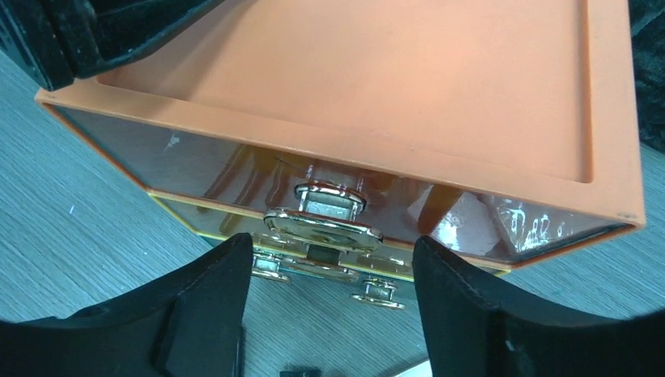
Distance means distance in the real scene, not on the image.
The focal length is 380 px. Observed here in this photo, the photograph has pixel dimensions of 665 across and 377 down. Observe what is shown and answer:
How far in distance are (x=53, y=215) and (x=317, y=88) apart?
0.308 m

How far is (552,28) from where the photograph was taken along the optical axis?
0.118 metres

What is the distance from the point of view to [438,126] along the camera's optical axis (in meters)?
0.105

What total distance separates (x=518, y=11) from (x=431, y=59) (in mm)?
36

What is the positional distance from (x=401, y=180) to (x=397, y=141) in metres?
0.011

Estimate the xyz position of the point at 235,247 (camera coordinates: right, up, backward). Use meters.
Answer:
(-0.032, -0.020, -0.127)

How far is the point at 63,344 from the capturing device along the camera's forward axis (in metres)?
0.048

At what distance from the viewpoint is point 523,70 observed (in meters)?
0.113

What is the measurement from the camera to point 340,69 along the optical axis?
11.0cm

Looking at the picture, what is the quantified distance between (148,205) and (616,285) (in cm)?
39.2

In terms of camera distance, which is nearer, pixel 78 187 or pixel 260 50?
pixel 260 50

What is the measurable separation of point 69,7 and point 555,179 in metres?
0.112

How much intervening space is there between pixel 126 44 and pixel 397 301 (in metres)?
0.263

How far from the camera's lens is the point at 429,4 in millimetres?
119

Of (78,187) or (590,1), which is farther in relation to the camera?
(78,187)

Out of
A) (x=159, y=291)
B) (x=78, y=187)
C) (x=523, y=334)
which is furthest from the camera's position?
(x=78, y=187)

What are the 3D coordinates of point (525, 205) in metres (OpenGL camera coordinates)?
(0.050, -0.005, -0.098)

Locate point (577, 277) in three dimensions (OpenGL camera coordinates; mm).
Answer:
(201, -73, -308)

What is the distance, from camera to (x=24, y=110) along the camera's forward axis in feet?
1.138

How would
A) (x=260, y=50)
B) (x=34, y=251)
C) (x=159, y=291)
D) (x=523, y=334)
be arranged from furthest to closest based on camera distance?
1. (x=34, y=251)
2. (x=260, y=50)
3. (x=159, y=291)
4. (x=523, y=334)

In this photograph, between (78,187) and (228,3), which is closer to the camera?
(228,3)

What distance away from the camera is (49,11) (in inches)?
2.62

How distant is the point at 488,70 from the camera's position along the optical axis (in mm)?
112
